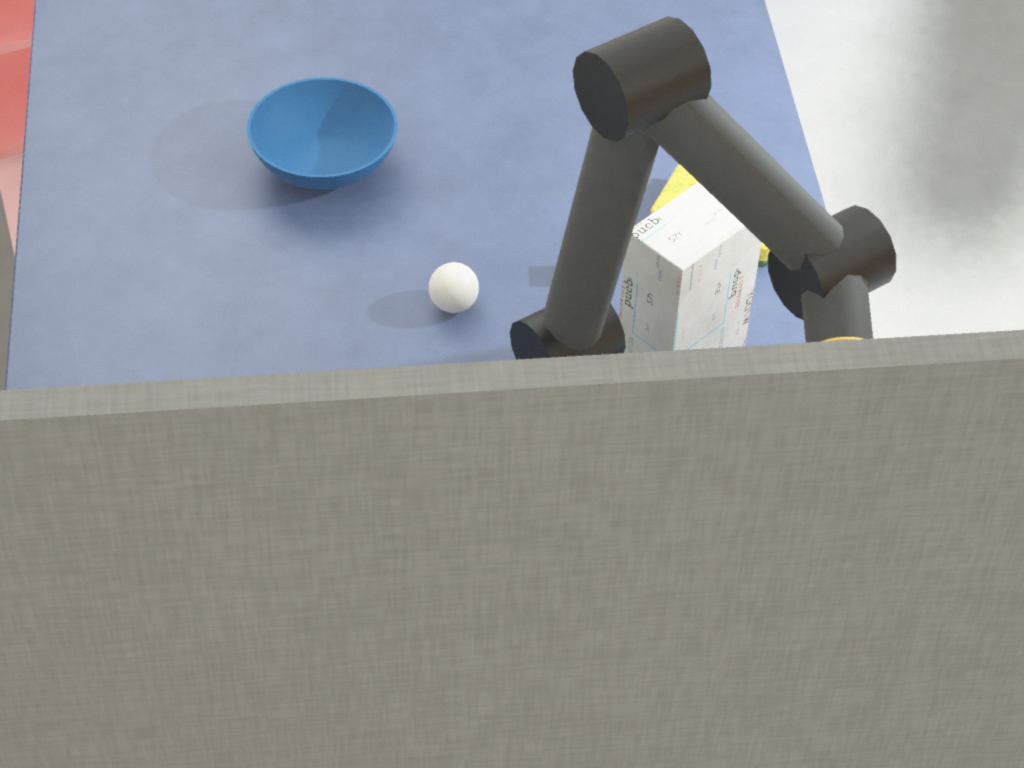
Question: So how far away from us is the box at pixel (688, 277) in this picture? In feet, please. Use a full sentence.
Answer: From the viewpoint of this photo, the box at pixel (688, 277) is 5.3 ft away.

Question: In this picture, how far from the camera is the ball at pixel (453, 287)? In feet, please. Use a full sentence.
Answer: The ball at pixel (453, 287) sits 5.8 ft from the camera.

Question: Which is farther from the spot the photo was taken from, the point at (656, 457) or the bowl at pixel (322, 132)? Use a full sentence.
Answer: Of the point at (656, 457) and the bowl at pixel (322, 132), the one sitting further away is the bowl at pixel (322, 132).

Question: Is the point at (310, 159) nearer the camera than the point at (942, 99), or is it the reverse? Use a full sentence.
Answer: Weighing the point at (310, 159) against the point at (942, 99) for camera distance, the nearer is the point at (310, 159).

Question: How far into the scene is the point at (823, 186), counting from the camera? In feet, please. Use a full sentence.
Answer: Relative to the camera, the point at (823, 186) sits at a depth of 9.2 ft.

